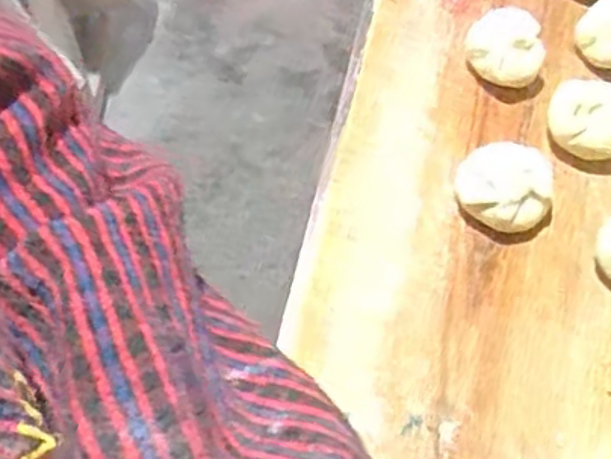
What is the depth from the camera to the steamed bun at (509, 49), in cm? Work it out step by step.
Opposite edges: (506, 6), (506, 91)
True span parallel to the image plane ≈ 5.4 cm
Apparent span = 91 - 6 = 85 px
Focal length ≈ 870 px
Depth = focal length · true span / apparent span = 870 · 5.4 / 85 = 55.3 cm
